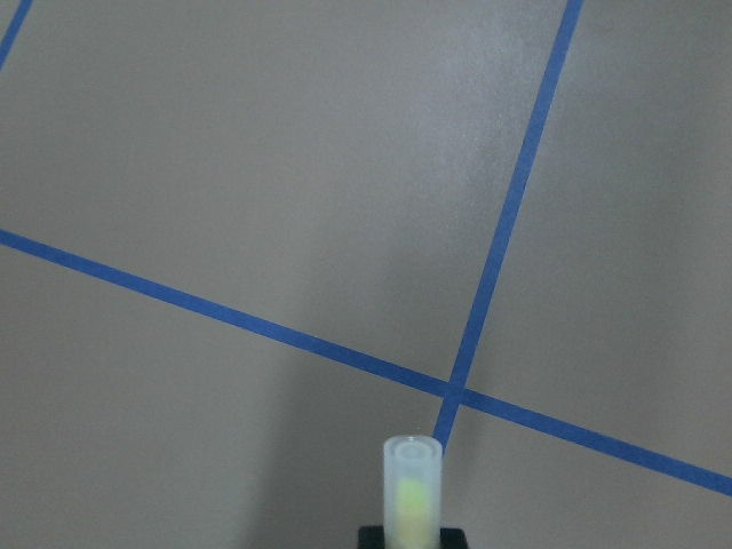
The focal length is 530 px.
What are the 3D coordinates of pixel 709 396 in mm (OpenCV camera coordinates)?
(206, 74, 316)

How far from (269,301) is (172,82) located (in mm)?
184

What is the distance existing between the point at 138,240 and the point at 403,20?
0.247 metres

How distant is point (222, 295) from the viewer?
1.183 ft

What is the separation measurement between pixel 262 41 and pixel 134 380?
25.9 cm

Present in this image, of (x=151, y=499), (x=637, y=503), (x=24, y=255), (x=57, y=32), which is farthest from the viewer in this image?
(x=57, y=32)

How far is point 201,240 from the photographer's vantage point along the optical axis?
36.9cm

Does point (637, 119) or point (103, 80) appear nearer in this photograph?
point (637, 119)

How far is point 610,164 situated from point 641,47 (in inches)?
3.41

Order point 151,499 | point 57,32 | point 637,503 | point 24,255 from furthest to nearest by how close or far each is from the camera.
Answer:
point 57,32
point 24,255
point 151,499
point 637,503

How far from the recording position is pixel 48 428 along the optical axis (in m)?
0.358

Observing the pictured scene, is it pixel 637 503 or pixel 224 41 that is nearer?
pixel 637 503

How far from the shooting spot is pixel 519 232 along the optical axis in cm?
34.5

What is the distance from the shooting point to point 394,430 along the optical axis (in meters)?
0.333

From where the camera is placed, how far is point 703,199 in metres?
0.335

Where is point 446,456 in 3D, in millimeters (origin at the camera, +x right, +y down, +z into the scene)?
(50, 114, 327)

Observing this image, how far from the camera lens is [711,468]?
0.309m

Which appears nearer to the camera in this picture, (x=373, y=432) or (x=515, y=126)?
(x=373, y=432)

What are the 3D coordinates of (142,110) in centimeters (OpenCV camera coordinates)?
(-16.7, -12.1, 39.3)

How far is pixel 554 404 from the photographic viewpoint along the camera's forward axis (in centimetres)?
32.5

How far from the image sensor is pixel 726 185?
335mm

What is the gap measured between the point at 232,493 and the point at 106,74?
320mm

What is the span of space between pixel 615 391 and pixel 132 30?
1.414 feet
